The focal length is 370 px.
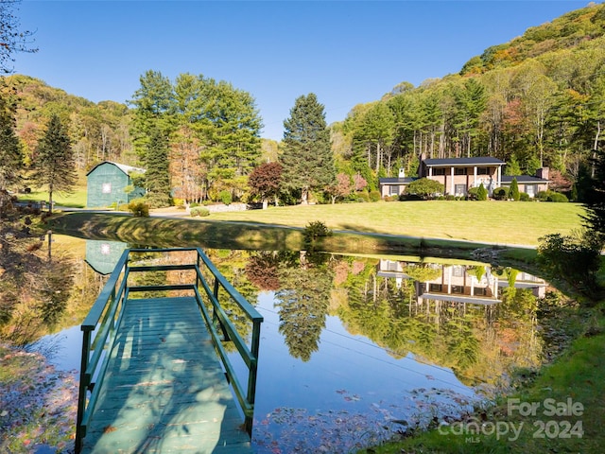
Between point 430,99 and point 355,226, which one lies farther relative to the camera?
point 430,99

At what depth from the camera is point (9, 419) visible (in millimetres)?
4527

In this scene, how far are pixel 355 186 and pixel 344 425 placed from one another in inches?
1867

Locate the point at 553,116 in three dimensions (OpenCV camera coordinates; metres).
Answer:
(34.49, -15.14, 51.53)

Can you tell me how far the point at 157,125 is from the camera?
4728 centimetres

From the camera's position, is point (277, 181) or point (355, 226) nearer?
point (355, 226)

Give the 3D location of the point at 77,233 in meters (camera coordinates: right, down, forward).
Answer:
(-17.10, 0.47, 28.56)

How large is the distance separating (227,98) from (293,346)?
4501 centimetres

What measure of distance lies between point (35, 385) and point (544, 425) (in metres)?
6.72

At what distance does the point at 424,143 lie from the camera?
70250mm

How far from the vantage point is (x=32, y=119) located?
61.6 metres

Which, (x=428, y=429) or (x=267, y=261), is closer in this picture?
(x=428, y=429)

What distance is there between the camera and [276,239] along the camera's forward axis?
83.2 feet

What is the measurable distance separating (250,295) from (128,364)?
7487 millimetres

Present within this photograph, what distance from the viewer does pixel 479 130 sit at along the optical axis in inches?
2419

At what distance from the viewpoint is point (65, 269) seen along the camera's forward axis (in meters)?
15.0

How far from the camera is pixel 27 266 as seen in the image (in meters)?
7.33

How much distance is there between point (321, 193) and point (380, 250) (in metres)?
25.5

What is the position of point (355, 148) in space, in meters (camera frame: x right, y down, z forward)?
(9.13, -13.50, 64.12)

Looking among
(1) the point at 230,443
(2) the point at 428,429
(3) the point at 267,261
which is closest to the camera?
(1) the point at 230,443

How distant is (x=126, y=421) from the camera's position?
3664mm

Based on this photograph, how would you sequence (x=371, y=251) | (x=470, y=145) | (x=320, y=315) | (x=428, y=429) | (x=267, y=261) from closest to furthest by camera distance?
1. (x=428, y=429)
2. (x=320, y=315)
3. (x=267, y=261)
4. (x=371, y=251)
5. (x=470, y=145)

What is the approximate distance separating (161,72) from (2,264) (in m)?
48.9
